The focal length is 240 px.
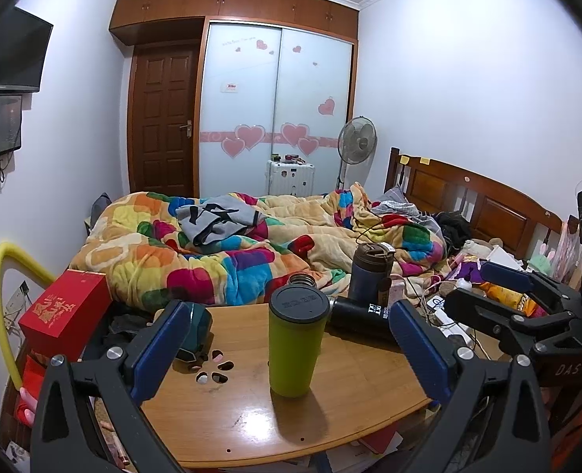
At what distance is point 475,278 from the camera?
0.789 metres

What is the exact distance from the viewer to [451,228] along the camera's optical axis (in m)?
1.032

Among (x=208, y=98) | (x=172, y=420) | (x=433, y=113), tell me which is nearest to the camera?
(x=172, y=420)

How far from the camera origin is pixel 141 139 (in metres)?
2.236

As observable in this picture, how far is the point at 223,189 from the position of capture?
2.259 meters

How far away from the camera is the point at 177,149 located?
7.996 feet

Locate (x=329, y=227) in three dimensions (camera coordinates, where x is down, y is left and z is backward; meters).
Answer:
(-0.038, -0.172, -1.061)

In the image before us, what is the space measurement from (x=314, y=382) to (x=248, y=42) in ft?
8.184

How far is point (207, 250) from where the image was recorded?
83.7cm

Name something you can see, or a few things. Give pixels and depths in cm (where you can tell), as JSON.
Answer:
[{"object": "red box", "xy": [65, 313]}, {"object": "colourful blanket", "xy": [232, 247]}, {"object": "lime-green cup", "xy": [296, 342], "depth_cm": 23.8}, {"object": "round wooden table", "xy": [250, 419], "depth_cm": 26.4}]

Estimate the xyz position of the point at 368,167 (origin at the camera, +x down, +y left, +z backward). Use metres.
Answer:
(-0.650, -0.733, -2.135)

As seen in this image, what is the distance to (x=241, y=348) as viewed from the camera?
0.390 metres

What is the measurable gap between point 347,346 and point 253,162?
2098 millimetres

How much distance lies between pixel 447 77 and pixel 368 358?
5.638 ft

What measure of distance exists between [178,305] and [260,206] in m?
1.230

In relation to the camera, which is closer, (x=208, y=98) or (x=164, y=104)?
(x=208, y=98)

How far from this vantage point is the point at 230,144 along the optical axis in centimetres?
210.1

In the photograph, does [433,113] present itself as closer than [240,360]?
No
